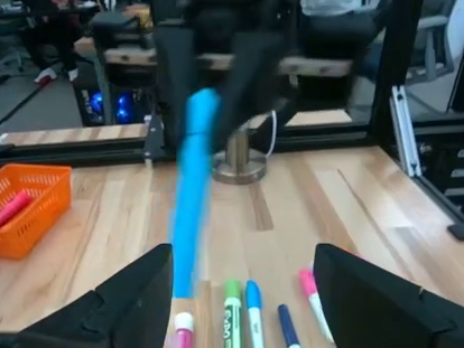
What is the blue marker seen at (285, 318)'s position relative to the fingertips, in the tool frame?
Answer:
For the tool tip to get to the blue marker seen at (285, 318), move it 5.7 centimetres to the right, 17.1 centimetres down and 19.1 centimetres forward.
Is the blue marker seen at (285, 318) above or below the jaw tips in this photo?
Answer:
In the photo, the blue marker seen at (285, 318) is below the jaw tips.
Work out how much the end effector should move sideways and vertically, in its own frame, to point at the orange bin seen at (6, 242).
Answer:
The sideways and vertical offset from the gripper's axis to the orange bin seen at (6, 242) is 26.0 centimetres to the left and 14.0 centimetres down.
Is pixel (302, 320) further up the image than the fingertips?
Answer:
No.
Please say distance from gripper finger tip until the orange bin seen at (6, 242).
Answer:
The straight-line distance between the gripper tips and the orange bin is 41.3 centimetres.
